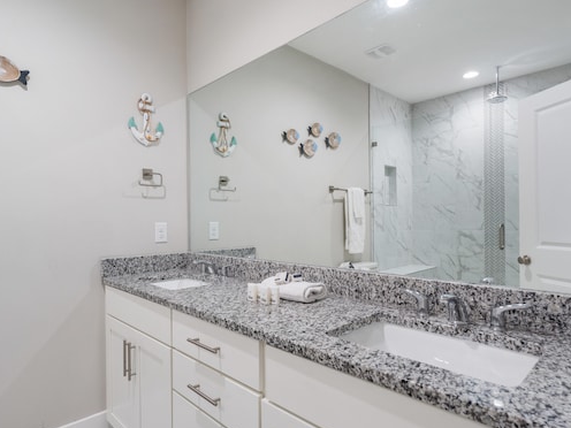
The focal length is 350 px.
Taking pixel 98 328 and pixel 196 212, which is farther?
pixel 196 212

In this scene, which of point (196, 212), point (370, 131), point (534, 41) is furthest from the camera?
point (196, 212)

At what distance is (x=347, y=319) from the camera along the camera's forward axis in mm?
1060

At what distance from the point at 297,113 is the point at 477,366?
53.5 inches

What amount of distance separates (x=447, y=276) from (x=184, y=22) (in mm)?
2184

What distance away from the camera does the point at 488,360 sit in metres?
0.90

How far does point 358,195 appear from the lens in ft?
4.93

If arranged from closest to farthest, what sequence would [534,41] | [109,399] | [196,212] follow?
[534,41], [109,399], [196,212]

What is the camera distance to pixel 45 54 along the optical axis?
1679 mm

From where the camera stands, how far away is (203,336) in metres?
1.15

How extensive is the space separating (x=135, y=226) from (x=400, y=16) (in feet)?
5.46

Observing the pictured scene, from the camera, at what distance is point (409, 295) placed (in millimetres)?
1194

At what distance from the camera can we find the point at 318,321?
104 cm

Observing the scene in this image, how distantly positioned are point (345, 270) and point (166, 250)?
3.97 feet

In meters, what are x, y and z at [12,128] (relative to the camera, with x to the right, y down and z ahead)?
(-1.28, -0.40, 1.57)

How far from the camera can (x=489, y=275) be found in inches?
42.3

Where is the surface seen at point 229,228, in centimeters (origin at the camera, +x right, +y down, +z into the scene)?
(-35, 9, 211)

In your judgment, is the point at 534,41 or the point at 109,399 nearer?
the point at 534,41

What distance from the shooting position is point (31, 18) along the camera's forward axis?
1.64 meters

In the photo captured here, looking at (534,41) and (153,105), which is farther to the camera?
(153,105)

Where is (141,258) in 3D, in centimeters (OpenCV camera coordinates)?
(-84, 26, 197)

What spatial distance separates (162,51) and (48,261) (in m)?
1.40

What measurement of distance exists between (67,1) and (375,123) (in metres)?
1.70
